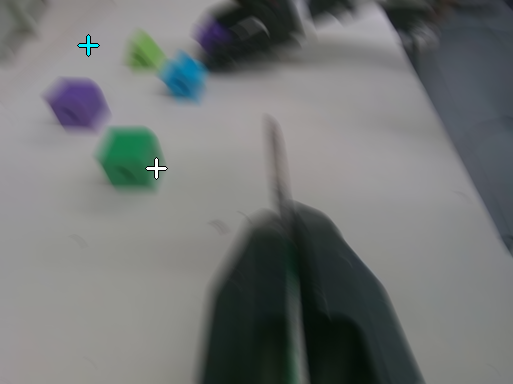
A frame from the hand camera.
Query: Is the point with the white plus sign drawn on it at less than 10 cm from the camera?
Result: no
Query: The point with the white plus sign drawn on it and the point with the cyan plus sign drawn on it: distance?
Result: 25.4 cm
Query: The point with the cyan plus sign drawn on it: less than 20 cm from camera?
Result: no
